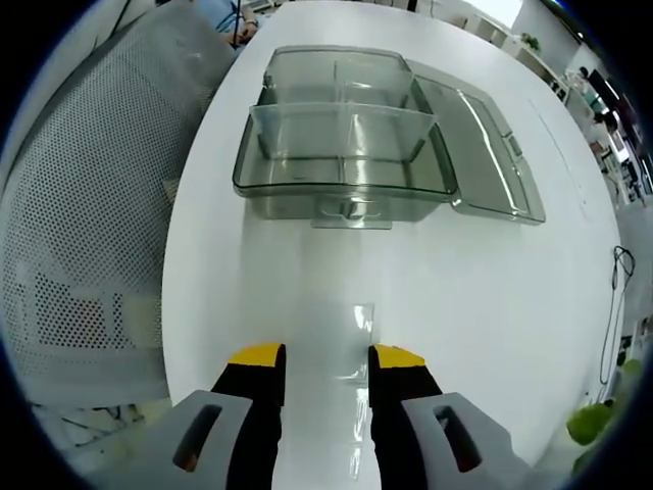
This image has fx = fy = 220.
the point at x=453, y=300 depth value: 12.8 centimeters.
the point at x=413, y=314 camera distance: 12.6 centimeters.
camera range to the box at pixel x=343, y=152: 14.8 centimeters.
the point at x=250, y=126 depth from viewpoint: 10.4 centimeters.
